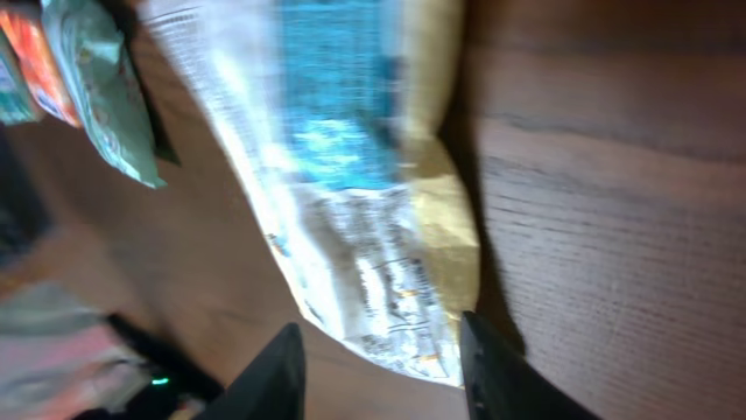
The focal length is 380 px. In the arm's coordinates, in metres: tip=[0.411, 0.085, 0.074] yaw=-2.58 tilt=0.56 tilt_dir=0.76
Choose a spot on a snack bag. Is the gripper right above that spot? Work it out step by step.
Snack bag: pixel (21, 25)
Where the gripper would land: (470, 213)
Error right in the image ≈ -0.298 m
Error up in the image ≈ 0.056 m
Image right, in the arm's axes = (cos(yaw), sin(yaw)) = (cos(-2.58), sin(-2.58)) = (-0.846, -0.533)
Image up, in the arm's axes = (-sin(yaw), cos(yaw)) = (0.533, -0.846)
Move = error right × image right + error up × image up = -0.298 × (-0.846, -0.533) + 0.056 × (0.533, -0.846) = (0.282, 0.111) m
Target = tip + move = (0.411, 0.085) + (0.282, 0.111) = (0.693, 0.196) m
Length of the move = √(0.282² + 0.111²) = 0.303 m
Lined up (within 0.02 m)? 0.303 ≥ 0.02, so no
